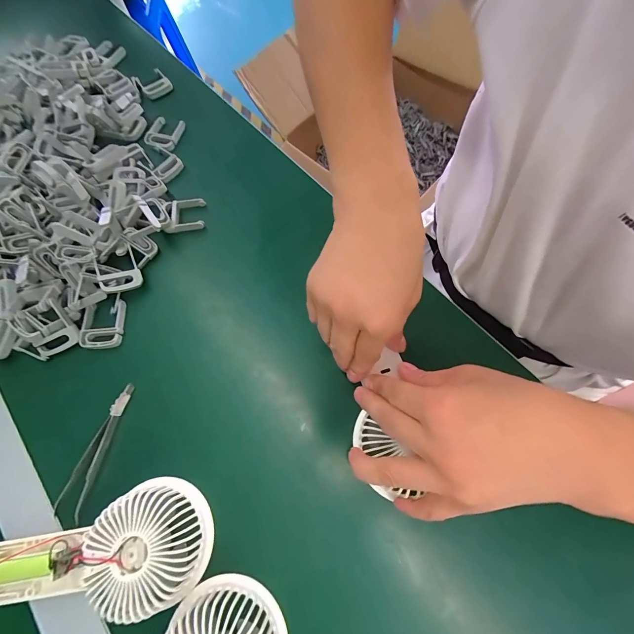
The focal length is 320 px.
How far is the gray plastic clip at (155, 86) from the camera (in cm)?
45.2
